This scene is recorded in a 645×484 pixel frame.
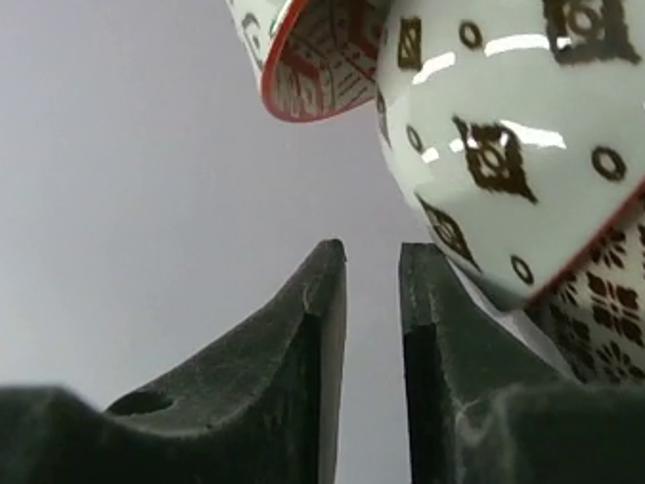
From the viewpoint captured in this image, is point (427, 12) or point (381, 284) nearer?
point (427, 12)

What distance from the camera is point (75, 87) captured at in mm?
600

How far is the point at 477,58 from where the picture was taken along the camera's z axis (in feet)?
0.326

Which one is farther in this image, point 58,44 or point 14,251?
point 14,251

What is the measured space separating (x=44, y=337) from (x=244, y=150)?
226mm

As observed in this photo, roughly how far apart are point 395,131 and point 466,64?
21 millimetres

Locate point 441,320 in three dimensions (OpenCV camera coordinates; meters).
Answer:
(0.016, 0.010, 0.100)

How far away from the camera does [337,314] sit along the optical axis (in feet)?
0.397

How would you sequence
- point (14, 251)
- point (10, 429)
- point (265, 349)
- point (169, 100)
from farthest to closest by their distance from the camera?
point (14, 251)
point (169, 100)
point (265, 349)
point (10, 429)

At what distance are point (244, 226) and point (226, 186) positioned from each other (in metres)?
0.034

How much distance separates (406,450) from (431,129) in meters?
0.552

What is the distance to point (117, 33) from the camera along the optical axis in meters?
0.587

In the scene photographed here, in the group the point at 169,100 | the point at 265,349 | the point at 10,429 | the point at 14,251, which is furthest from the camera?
the point at 14,251

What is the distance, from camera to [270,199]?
598 millimetres

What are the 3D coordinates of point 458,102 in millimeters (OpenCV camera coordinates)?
(19, -20, 104)

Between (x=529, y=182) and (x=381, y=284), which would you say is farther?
(x=381, y=284)

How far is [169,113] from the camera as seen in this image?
59.5cm

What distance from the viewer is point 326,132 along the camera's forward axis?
0.580 metres

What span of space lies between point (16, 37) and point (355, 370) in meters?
0.372

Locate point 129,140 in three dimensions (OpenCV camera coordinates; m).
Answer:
(-0.149, -0.080, 0.604)

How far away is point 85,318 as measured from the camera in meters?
0.640

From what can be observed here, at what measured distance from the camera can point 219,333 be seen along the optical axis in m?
0.628

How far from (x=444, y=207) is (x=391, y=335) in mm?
501
